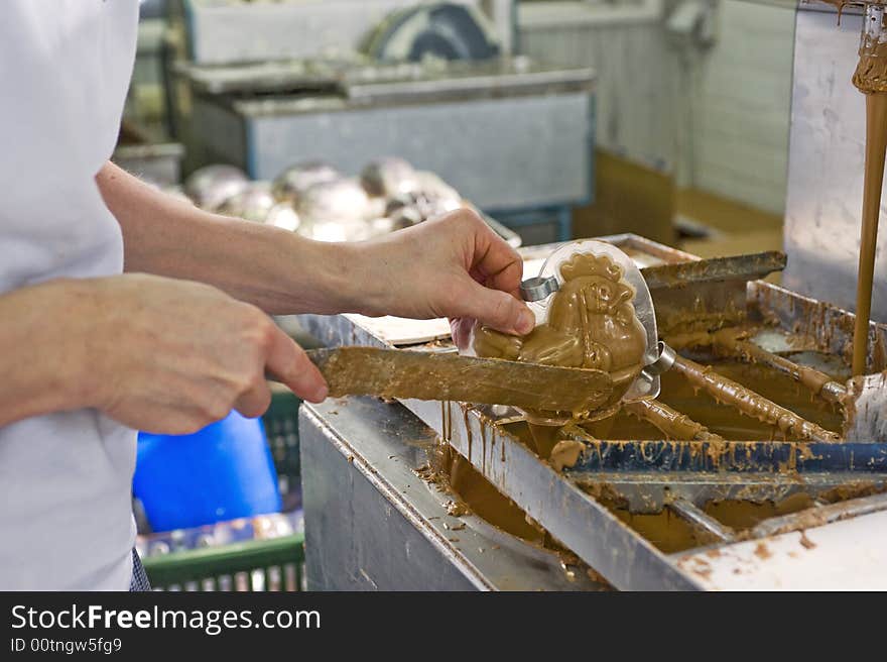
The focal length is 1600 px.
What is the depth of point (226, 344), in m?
1.317
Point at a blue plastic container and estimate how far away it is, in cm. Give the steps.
Position in the image: (207, 474)
Edge pixels: (133, 487), (273, 463)
Apparent size = √((273 − 133)² + (487 − 463)²) = 142 px
Physical size ≈ 21.3 cm
Depth = focal length × physical size / apparent size = 1600 × 21.3 / 142 = 240.0 cm
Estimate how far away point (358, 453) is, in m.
1.676
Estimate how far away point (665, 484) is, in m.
1.391
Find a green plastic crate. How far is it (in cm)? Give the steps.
Position in the image: (233, 566)
Edge pixels: (146, 572), (303, 562)
Apparent size = √((303 − 146)² + (572 − 562)²) = 157 px
Physical size ≈ 21.6 cm
Depth = focal length × physical size / apparent size = 1600 × 21.6 / 157 = 220.1 cm
